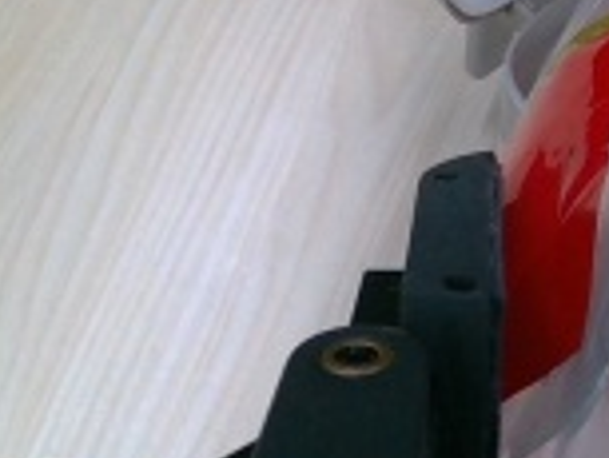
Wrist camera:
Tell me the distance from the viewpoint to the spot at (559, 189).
3.8 in
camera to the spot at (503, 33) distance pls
11.9 in
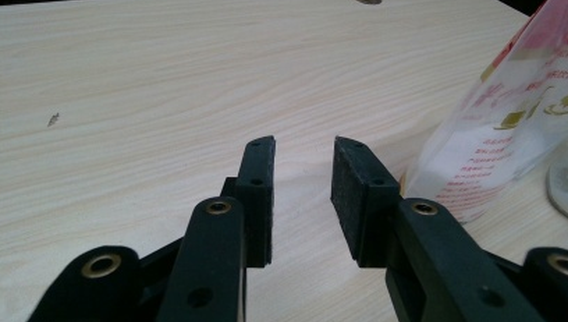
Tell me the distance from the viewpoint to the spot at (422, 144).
11.1 in
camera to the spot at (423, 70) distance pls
14.3 in
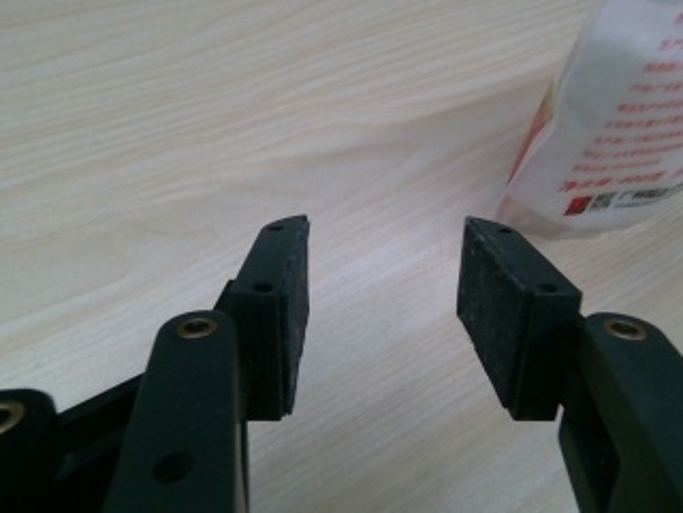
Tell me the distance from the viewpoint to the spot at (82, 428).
2.6 in
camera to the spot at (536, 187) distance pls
5.8 in
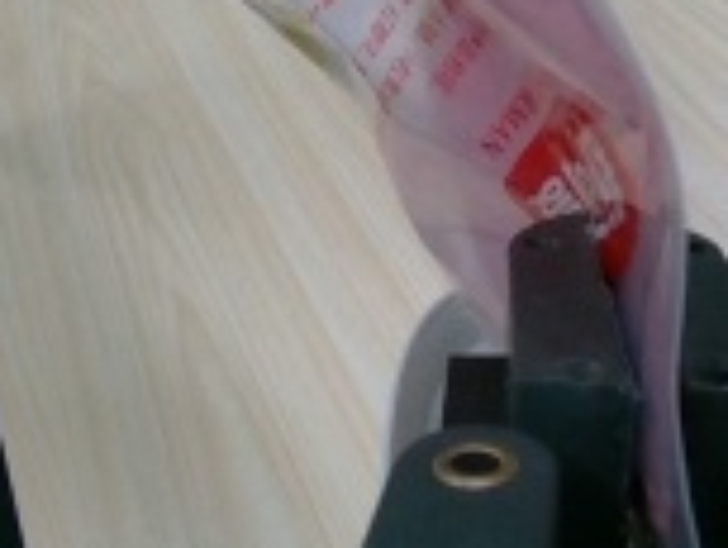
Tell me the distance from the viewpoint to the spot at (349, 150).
15.4 in
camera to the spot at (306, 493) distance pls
12.0 in
